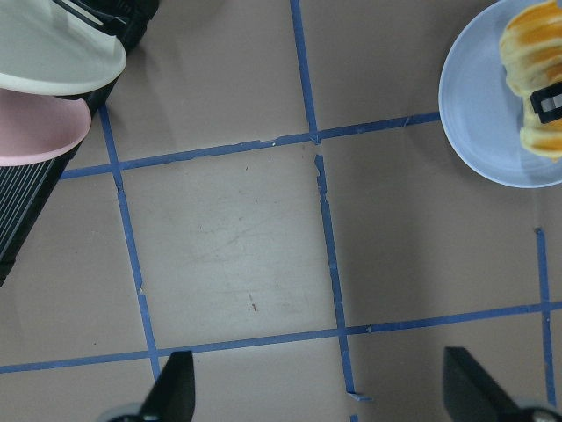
1. How far does the plate at (480, 110) sit to either side of the jaws? A rough figure will do. Don't use digits.
Right twenty centimetres.
2. What forward distance along the approach axis separates the fingertips from the plate at (480, 110)? A rough figure will do. Don't use digits.
Thirty centimetres.
